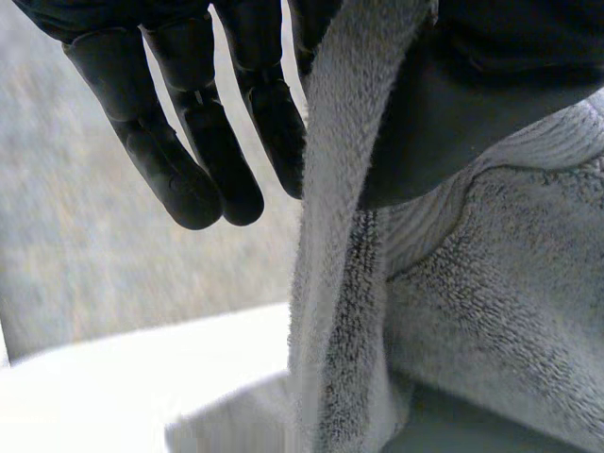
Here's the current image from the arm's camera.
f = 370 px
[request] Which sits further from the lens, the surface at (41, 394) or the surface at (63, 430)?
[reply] The surface at (41, 394)
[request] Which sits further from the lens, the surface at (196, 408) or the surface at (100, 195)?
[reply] The surface at (100, 195)
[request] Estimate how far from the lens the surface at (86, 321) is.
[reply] Around 55.4cm
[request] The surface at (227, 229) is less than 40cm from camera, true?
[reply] No
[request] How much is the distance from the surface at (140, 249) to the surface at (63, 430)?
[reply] Around 28.1cm
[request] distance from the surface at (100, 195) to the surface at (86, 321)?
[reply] Around 19.1cm
